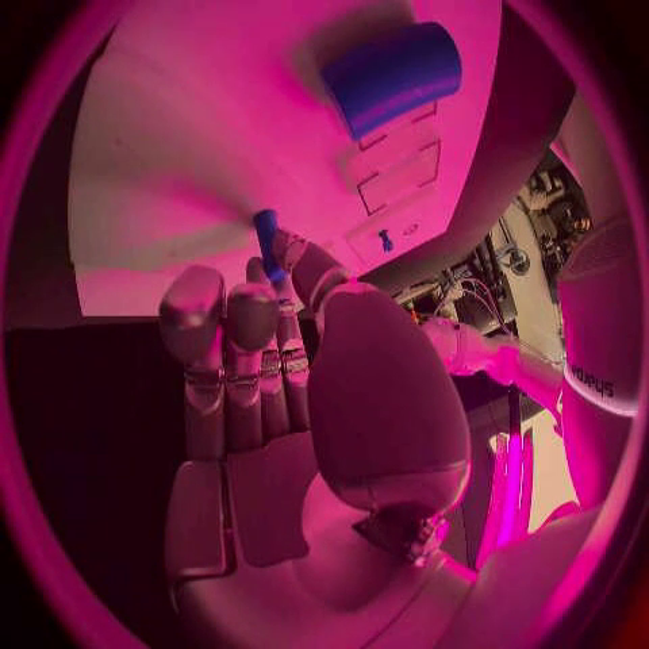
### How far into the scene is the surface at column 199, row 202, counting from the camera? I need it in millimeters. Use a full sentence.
Relative to the camera, the surface at column 199, row 202 sits at a depth of 89 mm.

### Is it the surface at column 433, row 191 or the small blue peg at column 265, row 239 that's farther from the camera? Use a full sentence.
Seen from the camera, of the surface at column 433, row 191 and the small blue peg at column 265, row 239 the further one is the surface at column 433, row 191.

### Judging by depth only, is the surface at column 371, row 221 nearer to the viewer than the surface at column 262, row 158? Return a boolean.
false

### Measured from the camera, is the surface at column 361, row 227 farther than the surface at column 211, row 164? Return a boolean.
true

